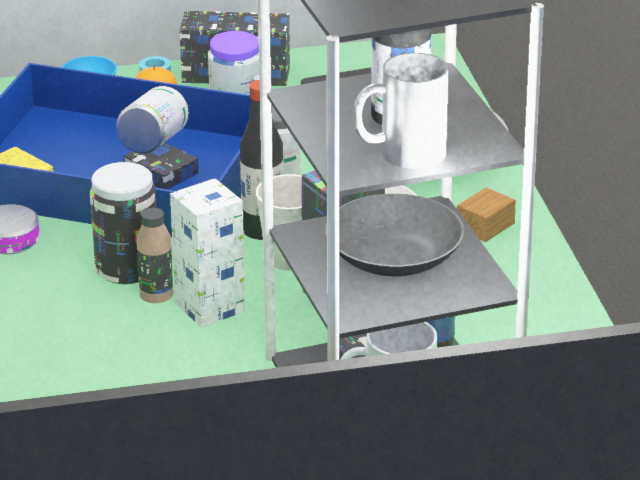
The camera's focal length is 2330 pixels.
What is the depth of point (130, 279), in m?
3.178
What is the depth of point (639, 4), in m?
5.438
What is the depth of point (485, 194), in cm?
330.5
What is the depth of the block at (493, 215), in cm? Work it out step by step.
True size ≈ 6.4 cm
Opposite edges: (478, 192), (502, 230)
Size in the image = sqrt((502 - 478)^2 + (230 - 192)^2) = 45 px
Distance from the camera = focal length * true size / size in the image = 2330 * 6.4 / 45 = 331.4 cm
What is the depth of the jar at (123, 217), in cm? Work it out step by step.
True size ≈ 16.5 cm
Opposite edges: (123, 162), (123, 283)
Size in the image = 283 - 162 = 121 px
Distance from the camera = focal length * true size / size in the image = 2330 * 16.5 / 121 = 317.7 cm
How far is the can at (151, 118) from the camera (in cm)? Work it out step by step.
True size ≈ 7.1 cm
Opposite edges: (138, 100), (167, 139)
Size in the image = sqrt((167 - 138)^2 + (139 - 100)^2) = 49 px
Distance from the camera = focal length * true size / size in the image = 2330 * 7.1 / 49 = 337.6 cm
